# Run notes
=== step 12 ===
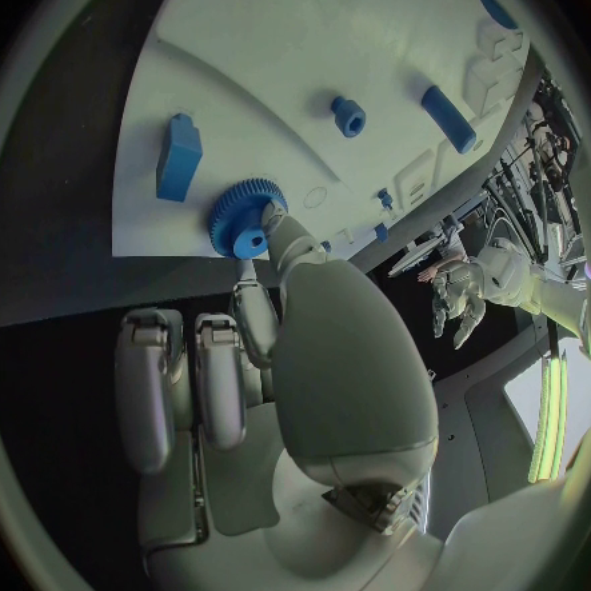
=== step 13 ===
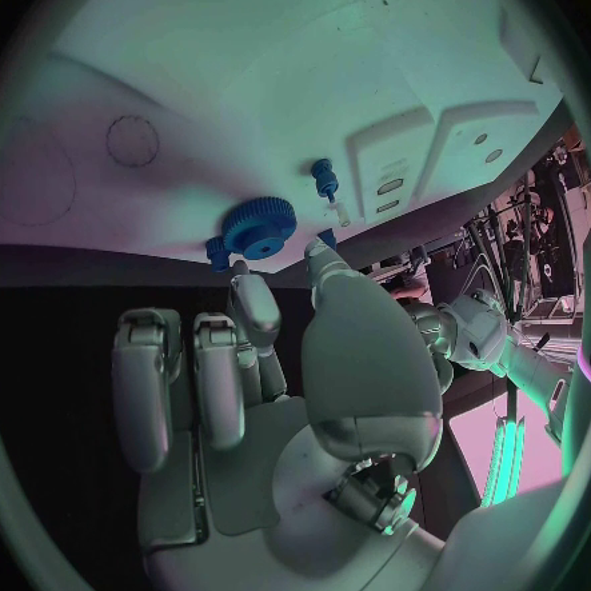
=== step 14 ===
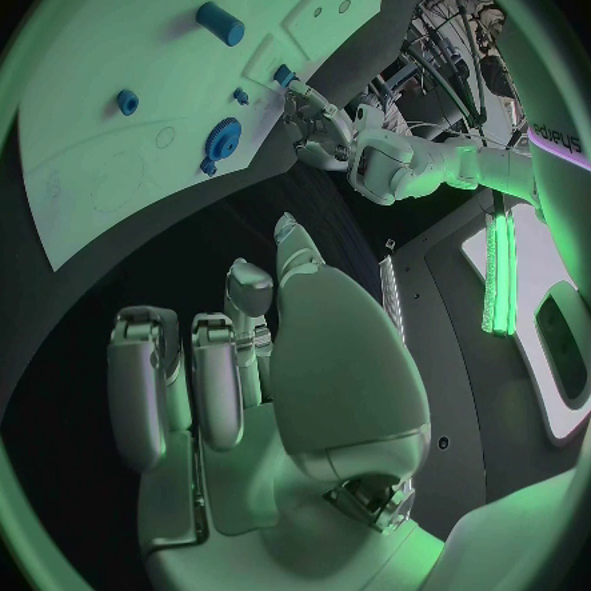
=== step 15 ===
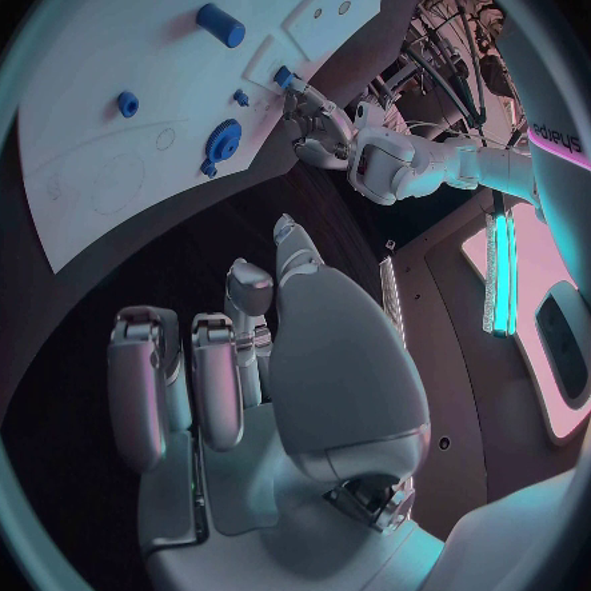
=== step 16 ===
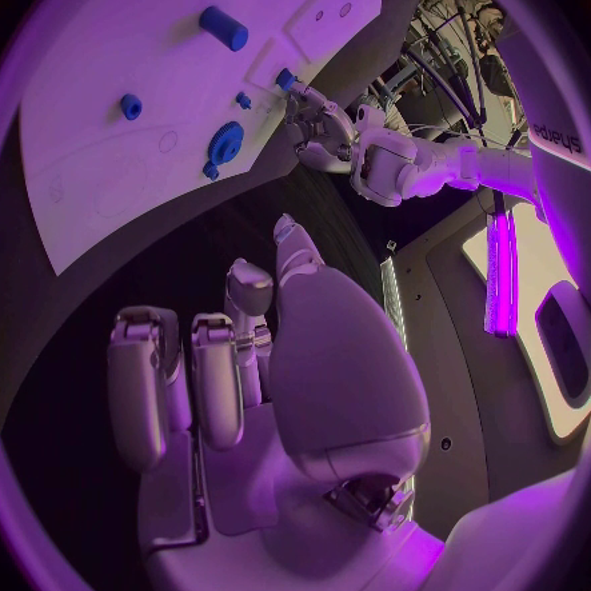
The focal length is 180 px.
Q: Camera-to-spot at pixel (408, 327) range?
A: Approx. 168.5 cm.
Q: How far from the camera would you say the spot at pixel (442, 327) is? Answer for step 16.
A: Approx. 139.0 cm.
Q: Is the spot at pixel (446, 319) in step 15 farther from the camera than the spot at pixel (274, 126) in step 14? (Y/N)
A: Y.
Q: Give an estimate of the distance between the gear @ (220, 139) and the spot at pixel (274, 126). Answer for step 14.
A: Approx. 17.6 cm.
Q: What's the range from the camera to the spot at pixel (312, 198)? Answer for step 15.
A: Approx. 181.8 cm.
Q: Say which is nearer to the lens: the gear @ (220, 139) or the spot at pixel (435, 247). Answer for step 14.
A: The gear @ (220, 139).
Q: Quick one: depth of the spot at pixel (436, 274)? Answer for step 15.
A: Approx. 175.1 cm.
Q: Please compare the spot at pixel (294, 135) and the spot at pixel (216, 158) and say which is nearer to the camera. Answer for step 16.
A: The spot at pixel (216, 158).
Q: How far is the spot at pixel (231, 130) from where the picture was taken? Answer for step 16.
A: Approx. 19.6 cm.
